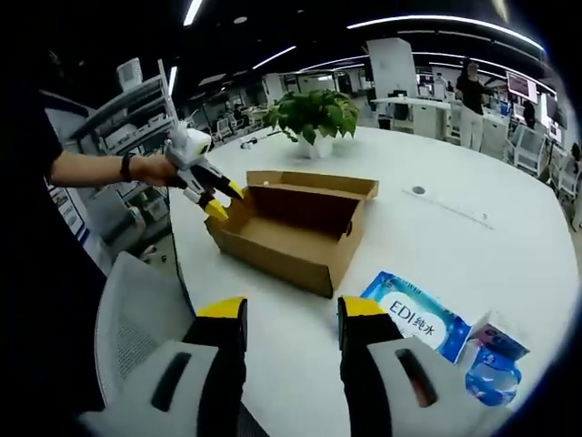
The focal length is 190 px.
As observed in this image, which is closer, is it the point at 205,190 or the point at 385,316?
the point at 385,316

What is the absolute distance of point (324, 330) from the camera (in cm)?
24.0

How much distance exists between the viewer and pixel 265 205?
489mm

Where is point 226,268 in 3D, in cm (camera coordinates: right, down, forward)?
(-14.2, 11.5, 38.8)

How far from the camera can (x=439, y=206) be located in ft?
1.233

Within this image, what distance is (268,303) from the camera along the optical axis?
299 mm

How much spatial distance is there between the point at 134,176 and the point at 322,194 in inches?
15.25

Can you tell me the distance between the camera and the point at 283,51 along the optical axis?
4.029 metres

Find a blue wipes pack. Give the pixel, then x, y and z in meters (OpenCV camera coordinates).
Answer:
[418, 314], at (0.166, 0.131, 0.186)

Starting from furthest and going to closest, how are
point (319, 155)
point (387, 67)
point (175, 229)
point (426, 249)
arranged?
point (387, 67) → point (319, 155) → point (175, 229) → point (426, 249)

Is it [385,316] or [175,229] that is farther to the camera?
[175,229]

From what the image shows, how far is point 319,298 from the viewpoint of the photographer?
0.288 metres

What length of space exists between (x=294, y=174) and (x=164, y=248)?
203.4 cm

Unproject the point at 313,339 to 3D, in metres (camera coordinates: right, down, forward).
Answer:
(0.030, 0.178, 0.233)

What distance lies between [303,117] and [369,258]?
0.539 meters

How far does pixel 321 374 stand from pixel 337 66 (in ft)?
21.691

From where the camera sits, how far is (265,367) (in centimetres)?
20.7

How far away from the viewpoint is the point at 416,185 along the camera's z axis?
1.540ft
